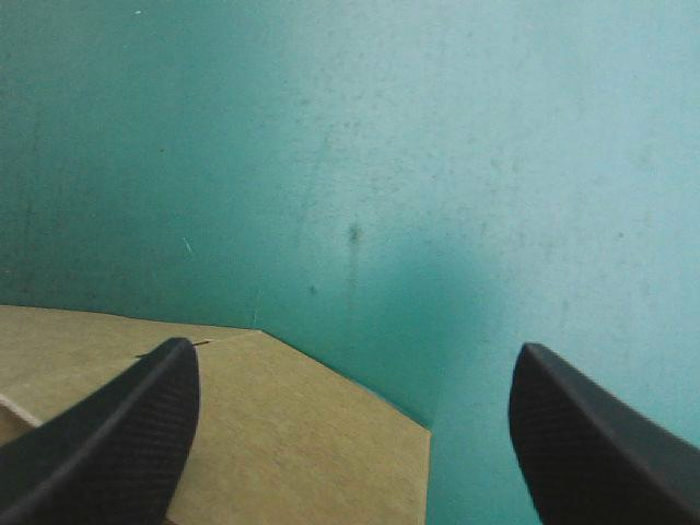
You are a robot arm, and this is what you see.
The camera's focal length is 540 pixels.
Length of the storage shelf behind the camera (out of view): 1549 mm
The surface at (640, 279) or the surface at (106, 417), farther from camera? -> the surface at (640, 279)
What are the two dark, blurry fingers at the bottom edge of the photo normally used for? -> They are used for gripping and picking up objects.
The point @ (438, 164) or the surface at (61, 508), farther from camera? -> The point @ (438, 164) is farther.
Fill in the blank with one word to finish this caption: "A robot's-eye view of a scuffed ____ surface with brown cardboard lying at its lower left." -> Teal
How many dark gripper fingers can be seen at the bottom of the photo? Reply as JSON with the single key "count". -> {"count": 2}
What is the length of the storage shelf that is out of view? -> 1549 mm
